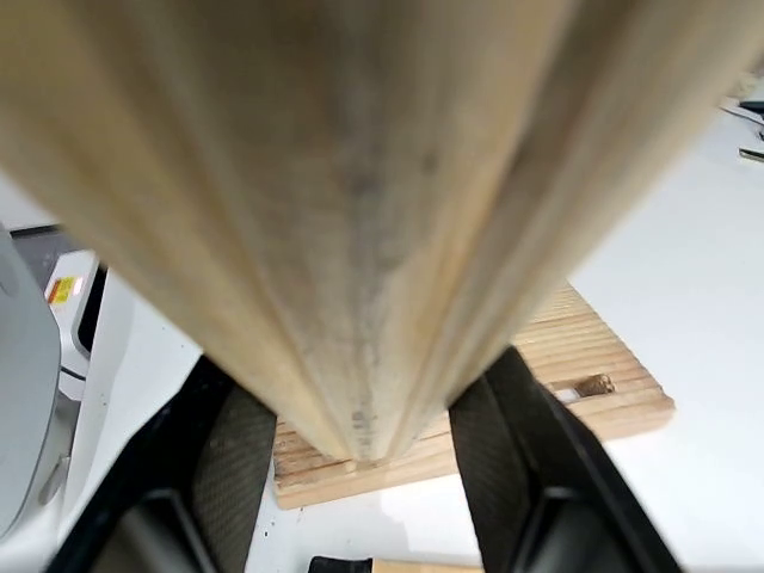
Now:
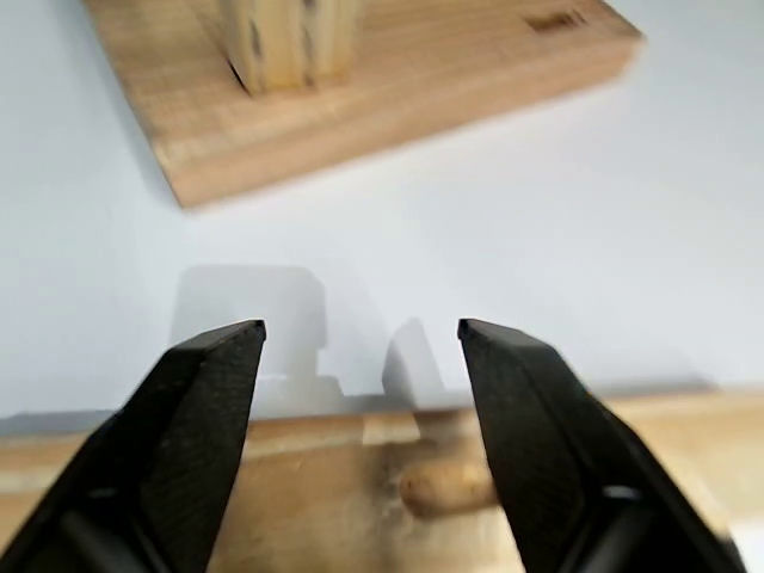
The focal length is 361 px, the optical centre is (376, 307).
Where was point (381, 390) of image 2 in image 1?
out of view
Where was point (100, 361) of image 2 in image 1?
out of view
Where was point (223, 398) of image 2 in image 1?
on the gripper
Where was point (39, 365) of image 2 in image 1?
out of view
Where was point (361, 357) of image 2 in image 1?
out of view
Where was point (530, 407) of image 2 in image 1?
on the gripper
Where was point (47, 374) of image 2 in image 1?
out of view
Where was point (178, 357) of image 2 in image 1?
on the gripper
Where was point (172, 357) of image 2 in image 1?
on the gripper
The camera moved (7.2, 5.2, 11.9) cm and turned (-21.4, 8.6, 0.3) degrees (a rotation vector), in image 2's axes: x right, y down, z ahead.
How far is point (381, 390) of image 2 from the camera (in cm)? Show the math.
Match in image 1: out of view, so can't triangulate
Estimated depth ~ 12.5 cm
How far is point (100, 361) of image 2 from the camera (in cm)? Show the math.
Match in image 1: out of view, so can't triangulate
Estimated depth ~ 11.6 cm
